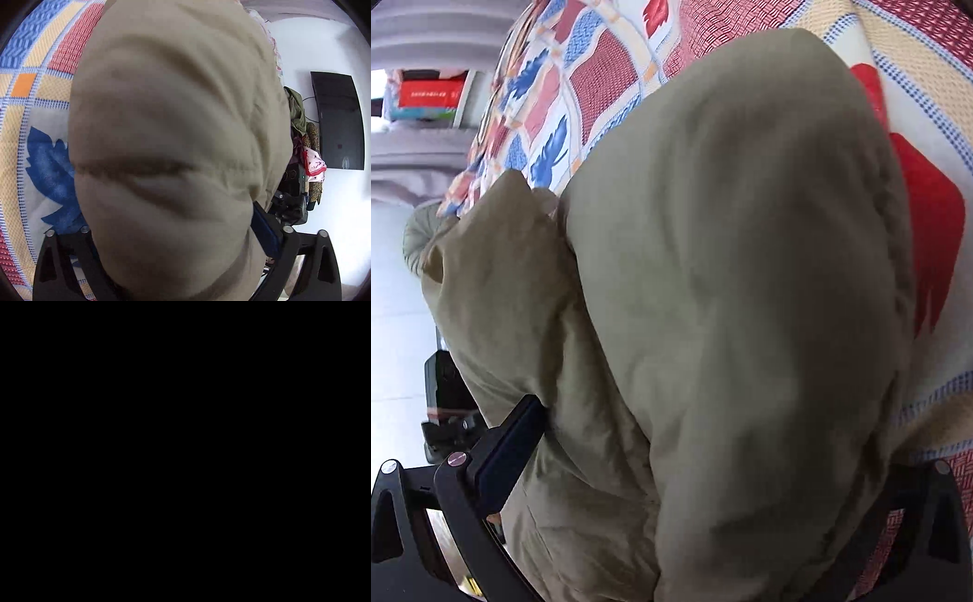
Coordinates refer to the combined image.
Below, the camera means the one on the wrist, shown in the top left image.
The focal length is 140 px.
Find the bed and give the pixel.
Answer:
(42, 69)

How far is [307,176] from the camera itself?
50.9 cm

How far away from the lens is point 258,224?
0.086m

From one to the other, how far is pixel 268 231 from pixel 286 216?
16.1cm

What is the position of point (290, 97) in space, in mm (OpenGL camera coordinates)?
(518, 303, -529)

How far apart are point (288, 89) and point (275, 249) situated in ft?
2.636

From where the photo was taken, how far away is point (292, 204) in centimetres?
15.2

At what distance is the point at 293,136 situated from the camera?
548 mm

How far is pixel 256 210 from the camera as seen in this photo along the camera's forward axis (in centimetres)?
9.4

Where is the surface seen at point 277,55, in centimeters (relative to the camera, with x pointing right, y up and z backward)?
(59.1, 67.7, -61.4)

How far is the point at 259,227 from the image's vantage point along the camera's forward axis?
0.084 m

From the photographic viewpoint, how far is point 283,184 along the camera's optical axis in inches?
8.88

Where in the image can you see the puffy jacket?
(176, 130)

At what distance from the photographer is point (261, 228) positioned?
3.18 inches
